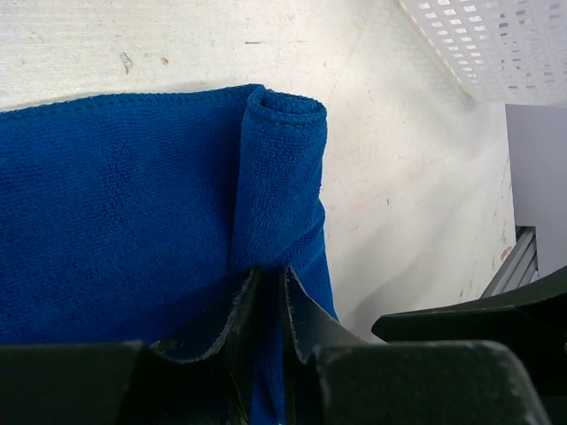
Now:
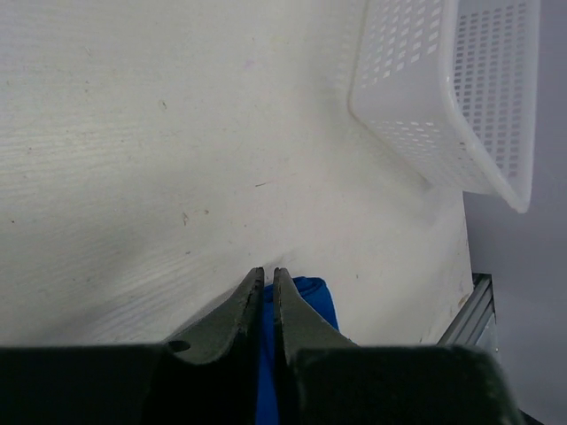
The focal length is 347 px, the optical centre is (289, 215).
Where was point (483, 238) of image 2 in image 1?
[527, 183]
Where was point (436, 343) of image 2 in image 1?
[478, 300]
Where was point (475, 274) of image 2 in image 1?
[518, 226]
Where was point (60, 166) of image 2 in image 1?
out of view
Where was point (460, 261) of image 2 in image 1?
[503, 206]
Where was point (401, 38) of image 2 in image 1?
out of view
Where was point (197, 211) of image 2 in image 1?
[148, 55]
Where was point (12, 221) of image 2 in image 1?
out of view
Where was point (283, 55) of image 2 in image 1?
out of view
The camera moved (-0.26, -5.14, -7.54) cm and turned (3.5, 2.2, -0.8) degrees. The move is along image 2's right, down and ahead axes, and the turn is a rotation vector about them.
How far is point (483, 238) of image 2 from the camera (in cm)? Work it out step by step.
In image 1: (527, 183)
Lens distortion: small
Corrected for the turn = (527, 183) rotated by (-3.5, -2.2, 0.8) degrees = (507, 208)
Disparity in y = 208 - 238 = -30 px
Pixels from centre = 208 - 215 = -7 px
Depth = (focal length × move down - pixels from centre × move ahead) / disparity = (347 × (-5.14) - (-7) × (-7.54)) / (-30) = (-1783.58 - 52.78) / (-30) = -1836.36 / (-30) = 61.2 cm
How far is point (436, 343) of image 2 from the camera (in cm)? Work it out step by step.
In image 1: (478, 300)
Lens distortion: small
Corrected for the turn = (478, 300) rotated by (-3.5, -2.2, 0.8) degrees = (463, 323)
Disparity in x = 463 - 436 = 27 px
Pixels from centre = 463 - 289 = 174 px
Depth = (focal length × move right - pixels from centre × move ahead) / disparity = (347 × (-0.26) - 174 × (-7.54)) / 27 = (-90.22 - (-1311.96)) / 27 = 1221.74 / 27 = 45.2 cm
